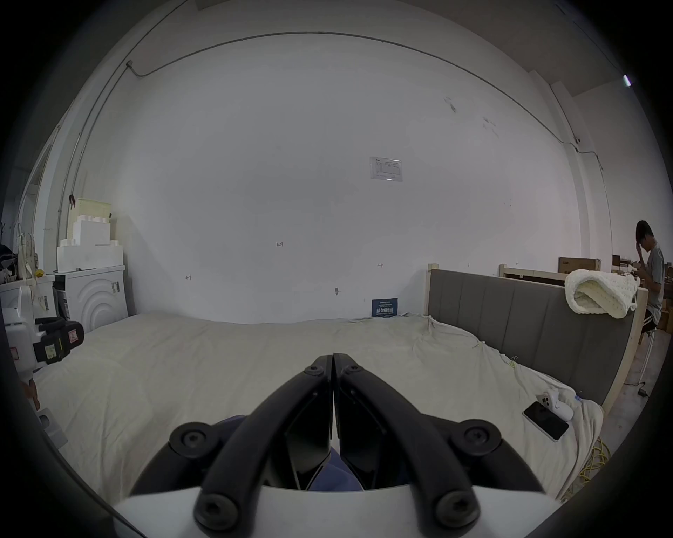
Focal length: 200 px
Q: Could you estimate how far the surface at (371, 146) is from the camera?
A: 116.1 cm
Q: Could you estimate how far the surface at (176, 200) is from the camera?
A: 102.8 cm
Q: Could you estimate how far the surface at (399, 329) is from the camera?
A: 95.1 cm
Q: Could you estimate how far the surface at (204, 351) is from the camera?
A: 67.2 cm
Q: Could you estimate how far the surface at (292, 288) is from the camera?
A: 116.9 cm
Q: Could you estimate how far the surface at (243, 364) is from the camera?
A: 62.1 cm
